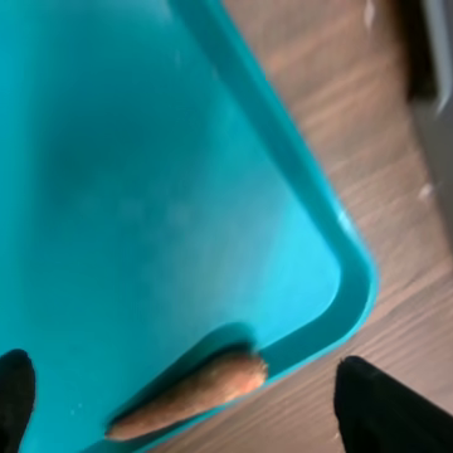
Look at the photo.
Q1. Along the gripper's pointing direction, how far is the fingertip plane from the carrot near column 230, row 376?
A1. around 115mm

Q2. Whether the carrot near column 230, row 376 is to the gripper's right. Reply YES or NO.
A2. YES

